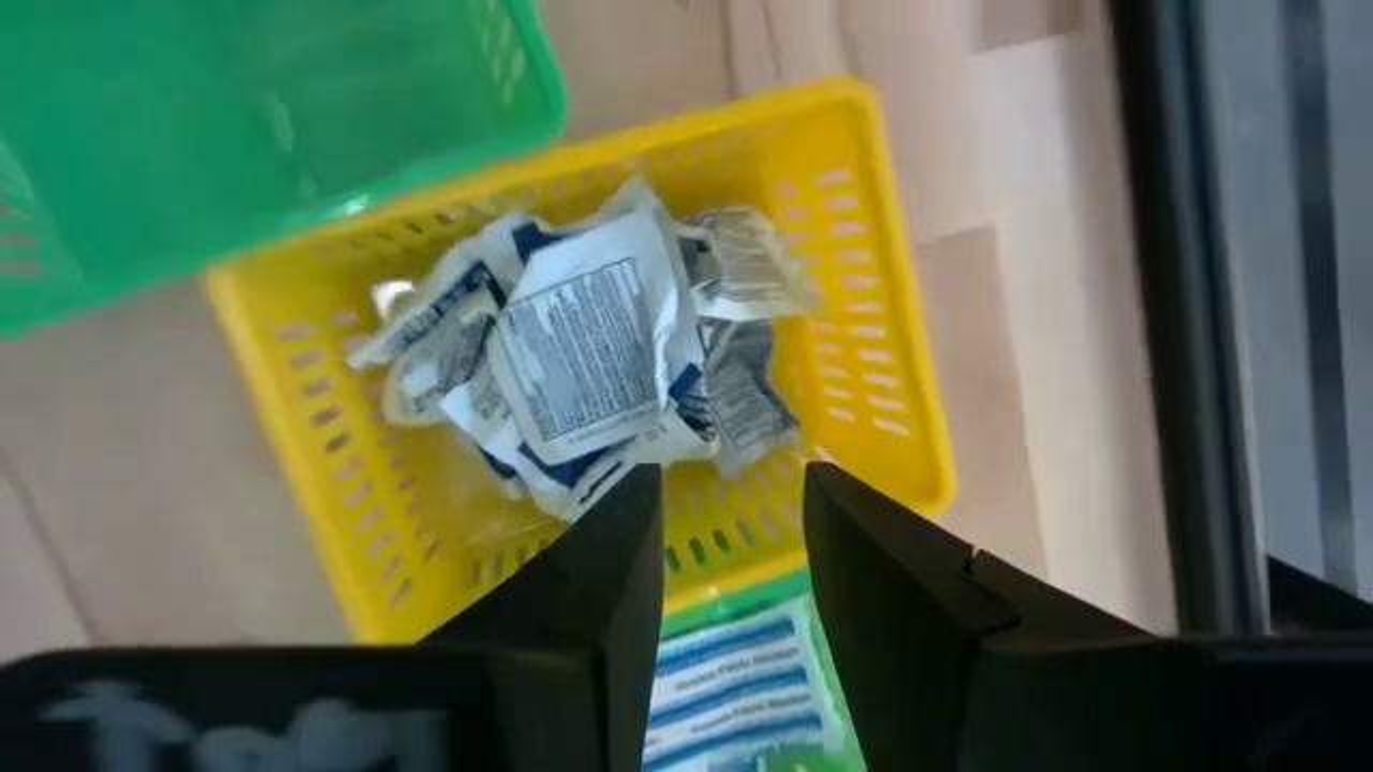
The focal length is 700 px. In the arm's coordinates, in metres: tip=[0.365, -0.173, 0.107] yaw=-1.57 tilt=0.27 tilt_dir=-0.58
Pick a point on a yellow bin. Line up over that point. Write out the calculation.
Yellow bin: at (421, 537)
Where the gripper would land: (675, 411)
Offset right in the picture ≈ -0.072 m
Offset up in the picture ≈ -0.037 m
Picture right, in the arm's axes = (cos(yaw), sin(yaw)) = (cos(-1.57), sin(-1.57)) = (0.001, -1.000)
Picture up, in the arm's axes = (-sin(yaw), cos(yaw)) = (1.000, 0.001)
Move = offset right × picture right + offset up × picture up = -0.072 × (0.001, -1.000) + (-0.037) × (1.000, 0.001) = (-0.037, 0.072) m
New position = tip + move = (0.365, -0.173) + (-0.037, 0.072) = (0.328, -0.101) m
Length of the move = √((-0.037)² + 0.072²) = 0.081 m
Lined up before moving (within 0.02 m)? 0.081 ≥ 0.02, so no
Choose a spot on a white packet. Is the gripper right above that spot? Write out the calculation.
White packet: at (751, 286)
Where the gripper would land: (675, 411)
Offset right in the picture ≈ 0.023 m
Offset up in the picture ≈ 0.034 m
Picture right, in the arm's axes = (cos(yaw), sin(yaw)) = (cos(-1.57), sin(-1.57)) = (0.001, -1.000)
Picture up, in the arm's axes = (-sin(yaw), cos(yaw)) = (1.000, 0.001)
Move = offset right × picture right + offset up × picture up = 0.023 × (0.001, -1.000) + 0.034 × (1.000, 0.001) = (0.034, -0.023) m
New position = tip + move = (0.365, -0.173) + (0.034, -0.023) = (0.399, -0.196) m
Length of the move = √(0.034² + (-0.023)²) = 0.041 m
Lined up (within 0.02 m)? 0.041 ≥ 0.02, so no
